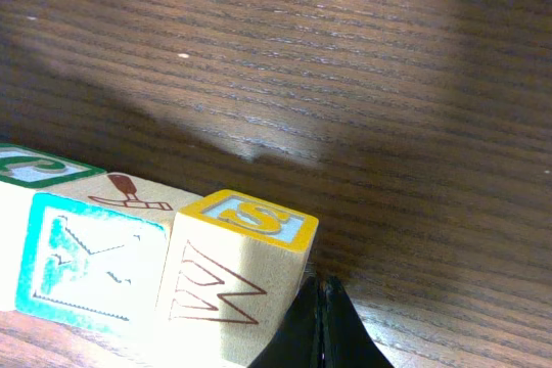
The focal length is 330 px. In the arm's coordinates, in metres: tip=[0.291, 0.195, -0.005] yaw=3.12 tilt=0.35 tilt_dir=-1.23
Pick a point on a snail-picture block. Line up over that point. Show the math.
Snail-picture block: pixel (240, 244)
Going straight down, the gripper lands at: (316, 294)
Offset right in the image ~ -0.013 m
Offset up in the image ~ 0.024 m
Image right, in the arm's axes = (cos(yaw), sin(yaw)) = (cos(3.12), sin(3.12)) = (-1.000, 0.022)
Image up, in the arm's axes = (-sin(yaw), cos(yaw)) = (-0.022, -1.000)
Move = offset right * image right + offset up * image up = -0.013 * (-1.000, 0.022) + 0.024 * (-0.022, -1.000) = (0.012, -0.024) m
New position = tip + move = (0.291, 0.195) + (0.012, -0.024) = (0.303, 0.171) m
Distance to move = sqrt(0.012**2 + (-0.024)**2) = 0.027 m
Lined up before the move (within 0.02 m)? 0.027 >= 0.02, so no
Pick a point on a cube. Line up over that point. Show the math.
Cube: pixel (102, 220)
Going straight down, the gripper lands at: (316, 294)
Offset right in the image ~ -0.045 m
Offset up in the image ~ 0.029 m
Image right, in the arm's axes = (cos(yaw), sin(yaw)) = (cos(3.12), sin(3.12)) = (-1.000, 0.022)
Image up, in the arm's axes = (-sin(yaw), cos(yaw)) = (-0.022, -1.000)
Move = offset right * image right + offset up * image up = -0.045 * (-1.000, 0.022) + 0.029 * (-0.022, -1.000) = (0.044, -0.030) m
New position = tip + move = (0.291, 0.195) + (0.044, -0.030) = (0.335, 0.165) m
Distance to move = sqrt(0.044**2 + (-0.030)**2) = 0.053 m
Lined up before the move (within 0.02 m)? 0.053 >= 0.02, so no
